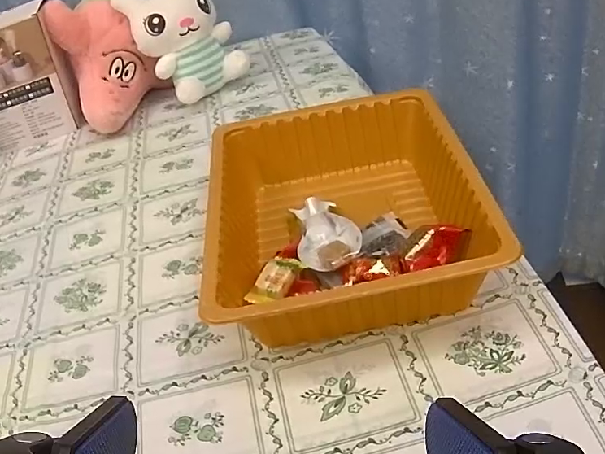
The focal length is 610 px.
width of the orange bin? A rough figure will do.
Around 22 cm.

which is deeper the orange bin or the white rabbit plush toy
The white rabbit plush toy.

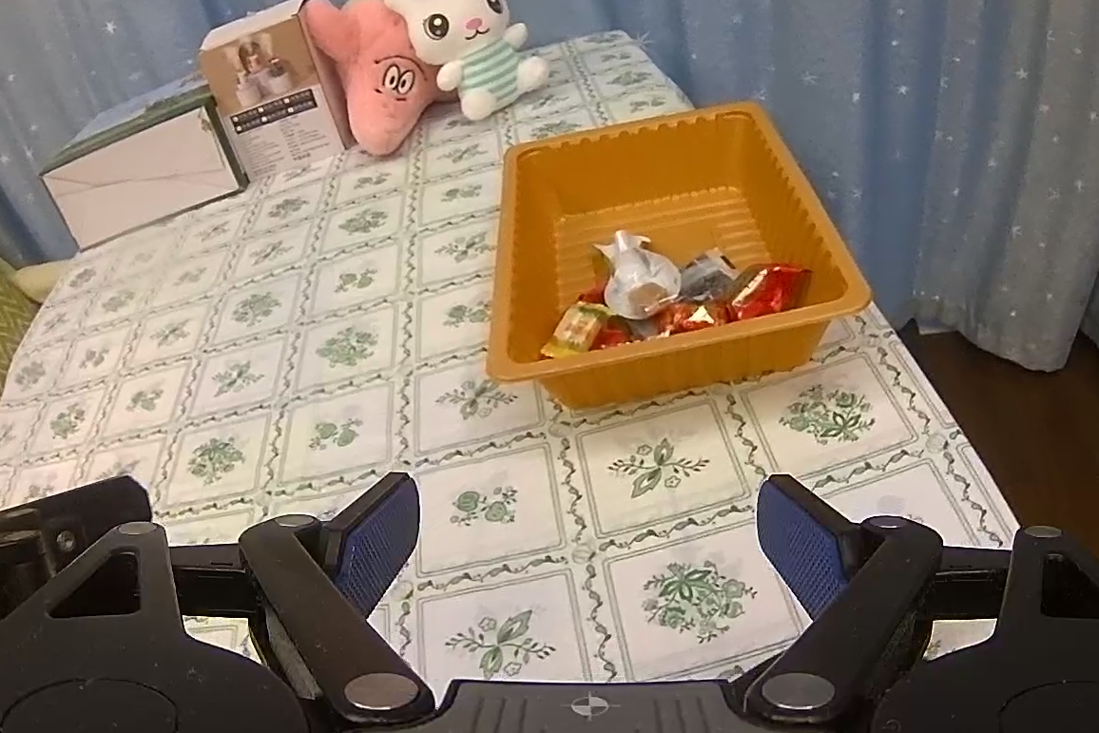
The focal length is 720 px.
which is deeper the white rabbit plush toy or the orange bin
The white rabbit plush toy.

